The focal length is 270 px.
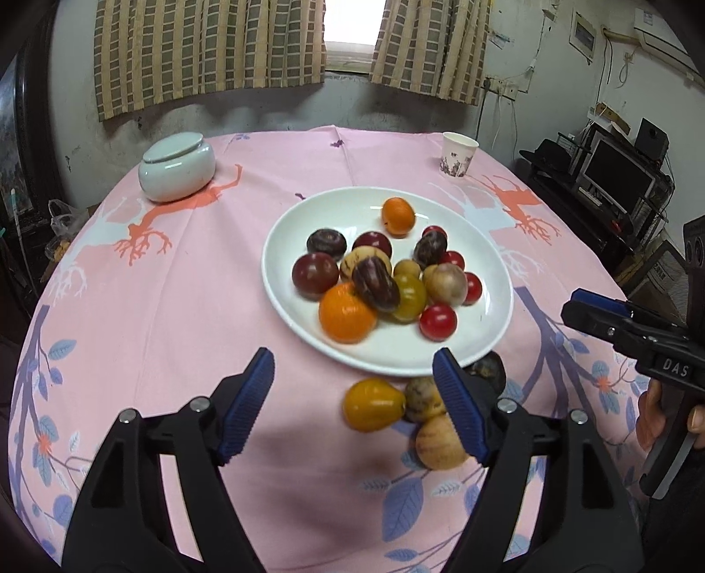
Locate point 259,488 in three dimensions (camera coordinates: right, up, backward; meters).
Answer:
(-0.063, -0.142, -0.136)

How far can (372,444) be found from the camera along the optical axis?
17.0cm

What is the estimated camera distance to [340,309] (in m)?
0.198

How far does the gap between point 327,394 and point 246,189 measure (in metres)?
0.321

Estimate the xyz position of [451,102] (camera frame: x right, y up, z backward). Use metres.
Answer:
(0.438, 0.781, -0.945)

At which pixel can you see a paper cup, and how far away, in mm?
(458,154), 435 mm

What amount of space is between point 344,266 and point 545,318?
0.823ft

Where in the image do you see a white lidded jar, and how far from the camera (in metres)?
[177, 167], 0.315 metres

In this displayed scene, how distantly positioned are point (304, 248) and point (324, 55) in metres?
0.900

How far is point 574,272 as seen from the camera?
32.3cm

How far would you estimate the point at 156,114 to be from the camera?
2.308 ft

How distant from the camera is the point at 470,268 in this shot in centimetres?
29.7

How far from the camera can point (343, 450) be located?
0.165 metres

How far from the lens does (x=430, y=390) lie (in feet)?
0.560

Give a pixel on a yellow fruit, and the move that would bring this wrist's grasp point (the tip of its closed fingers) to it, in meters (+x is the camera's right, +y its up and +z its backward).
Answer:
(373, 404), offset (0.014, -0.046, -0.032)

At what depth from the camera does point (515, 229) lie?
0.377 m

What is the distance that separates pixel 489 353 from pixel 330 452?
0.497ft

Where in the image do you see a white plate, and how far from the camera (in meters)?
(282, 247), 0.268 meters

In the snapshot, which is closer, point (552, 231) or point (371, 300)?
point (371, 300)

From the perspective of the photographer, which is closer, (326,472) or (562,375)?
(326,472)
